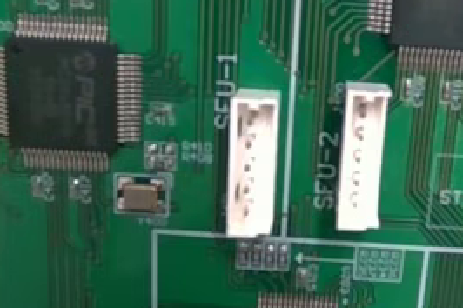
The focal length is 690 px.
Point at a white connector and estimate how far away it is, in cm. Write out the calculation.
Position in the image: (364, 119)
Edge pixels: (358, 230), (368, 84)
Size in pixels = √((368 − 358)² + (230 − 84)²) = 146 px
Real size ≈ 1.3 cm
Distance = focal length × real size / size in pixels = 690 × 1.3 / 146 = 6.1 cm
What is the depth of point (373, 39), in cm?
6.0
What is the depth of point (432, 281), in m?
0.07
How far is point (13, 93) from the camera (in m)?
0.06
